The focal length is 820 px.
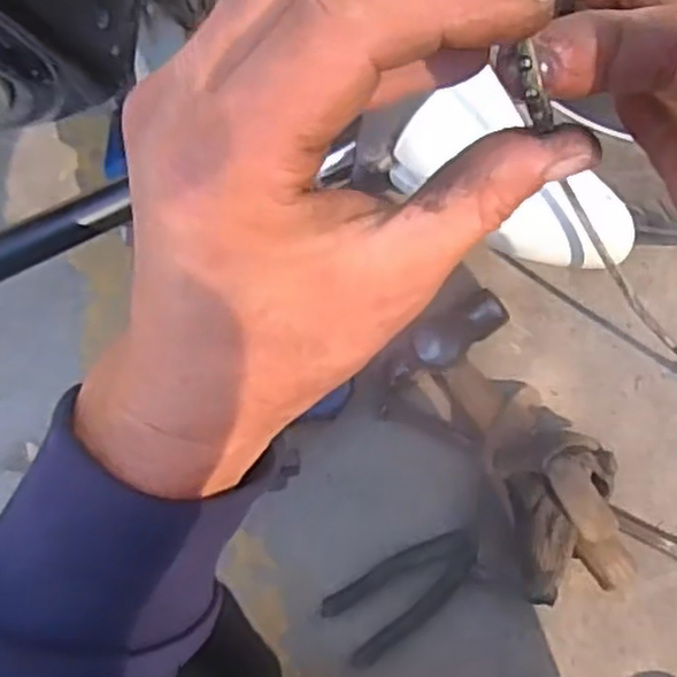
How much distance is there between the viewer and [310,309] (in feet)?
0.644

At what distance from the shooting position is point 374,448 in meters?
0.689

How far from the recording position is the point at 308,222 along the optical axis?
0.593 feet

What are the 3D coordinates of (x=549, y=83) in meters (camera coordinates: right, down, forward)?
(0.049, -0.058, 0.179)

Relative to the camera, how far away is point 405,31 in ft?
0.506

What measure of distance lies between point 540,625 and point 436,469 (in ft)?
0.489

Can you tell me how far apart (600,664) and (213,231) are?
589 millimetres

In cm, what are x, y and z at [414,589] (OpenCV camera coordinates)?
(6.6, 19.8, 66.2)

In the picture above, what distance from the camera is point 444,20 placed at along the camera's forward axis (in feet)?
0.507

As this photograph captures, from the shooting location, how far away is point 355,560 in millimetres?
692

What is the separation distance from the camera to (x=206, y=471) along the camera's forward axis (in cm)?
23.5

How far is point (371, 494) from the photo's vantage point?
2.272ft

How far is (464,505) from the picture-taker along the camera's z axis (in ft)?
2.222

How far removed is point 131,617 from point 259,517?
448mm

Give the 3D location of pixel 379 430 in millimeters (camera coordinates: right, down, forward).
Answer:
(40, 75, 685)
